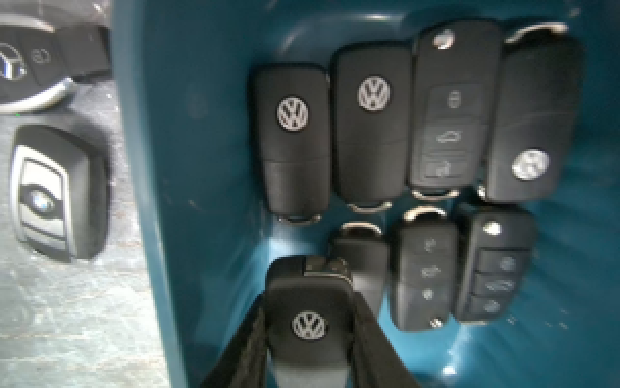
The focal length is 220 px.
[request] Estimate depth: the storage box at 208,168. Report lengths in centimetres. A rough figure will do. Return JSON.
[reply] {"estimate_cm": 7}
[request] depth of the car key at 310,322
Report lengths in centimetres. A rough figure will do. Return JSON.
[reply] {"estimate_cm": 8}
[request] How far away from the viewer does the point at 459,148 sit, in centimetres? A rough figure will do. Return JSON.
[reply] {"estimate_cm": 9}
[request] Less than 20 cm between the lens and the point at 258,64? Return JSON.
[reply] {"estimate": true}
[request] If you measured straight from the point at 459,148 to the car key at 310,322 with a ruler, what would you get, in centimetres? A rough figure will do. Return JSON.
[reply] {"estimate_cm": 9}
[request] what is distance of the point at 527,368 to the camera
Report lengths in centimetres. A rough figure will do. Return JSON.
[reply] {"estimate_cm": 11}
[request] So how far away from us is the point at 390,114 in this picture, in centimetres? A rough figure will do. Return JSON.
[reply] {"estimate_cm": 9}
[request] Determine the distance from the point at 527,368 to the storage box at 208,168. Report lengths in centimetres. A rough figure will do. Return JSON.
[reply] {"estimate_cm": 18}
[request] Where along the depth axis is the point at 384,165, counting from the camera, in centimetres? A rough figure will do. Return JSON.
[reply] {"estimate_cm": 10}
